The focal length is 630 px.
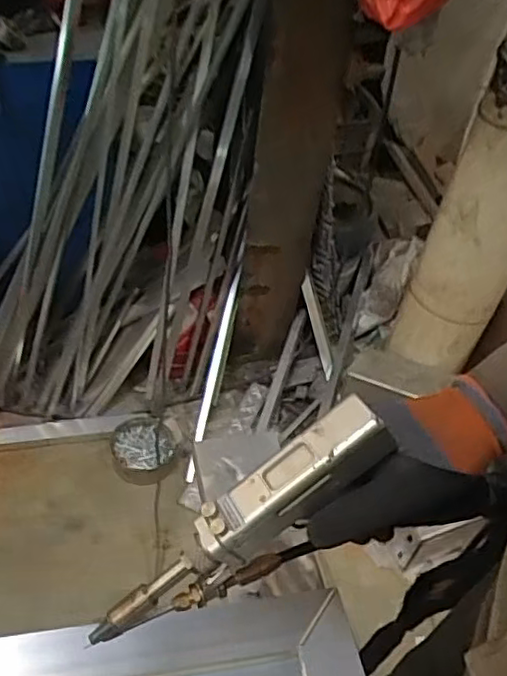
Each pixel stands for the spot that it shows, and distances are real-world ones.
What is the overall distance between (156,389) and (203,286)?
1.044 feet

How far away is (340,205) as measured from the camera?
1.75 m

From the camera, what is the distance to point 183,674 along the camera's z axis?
48.6 cm

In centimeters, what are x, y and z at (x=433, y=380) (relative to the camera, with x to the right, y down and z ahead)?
(42.5, 11.1, 155.6)

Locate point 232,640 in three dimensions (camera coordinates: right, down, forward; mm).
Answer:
(-17, 262, 512)

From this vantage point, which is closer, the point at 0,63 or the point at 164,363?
the point at 0,63

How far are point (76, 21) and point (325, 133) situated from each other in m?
0.57

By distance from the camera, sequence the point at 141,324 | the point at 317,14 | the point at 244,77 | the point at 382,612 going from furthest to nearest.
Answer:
the point at 141,324
the point at 244,77
the point at 317,14
the point at 382,612

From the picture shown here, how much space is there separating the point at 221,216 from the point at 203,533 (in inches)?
53.33

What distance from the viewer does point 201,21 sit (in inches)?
60.18

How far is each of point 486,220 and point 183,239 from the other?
84.6cm

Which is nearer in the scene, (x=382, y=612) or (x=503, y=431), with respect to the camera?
(x=503, y=431)

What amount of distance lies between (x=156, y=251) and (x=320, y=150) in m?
0.52

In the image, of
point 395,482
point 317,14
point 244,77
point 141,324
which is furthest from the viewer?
point 141,324

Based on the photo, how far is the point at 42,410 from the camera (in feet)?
5.47

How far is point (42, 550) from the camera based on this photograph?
138.7cm

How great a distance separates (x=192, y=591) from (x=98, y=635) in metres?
0.07

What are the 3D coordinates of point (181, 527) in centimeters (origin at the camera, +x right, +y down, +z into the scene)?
(-17.6, 46.4, 147.9)

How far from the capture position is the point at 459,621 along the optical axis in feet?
2.13

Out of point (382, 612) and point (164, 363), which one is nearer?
point (382, 612)

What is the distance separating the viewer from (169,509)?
1.51 metres

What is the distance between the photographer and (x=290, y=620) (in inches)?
20.84

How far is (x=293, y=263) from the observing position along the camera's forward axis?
1724mm
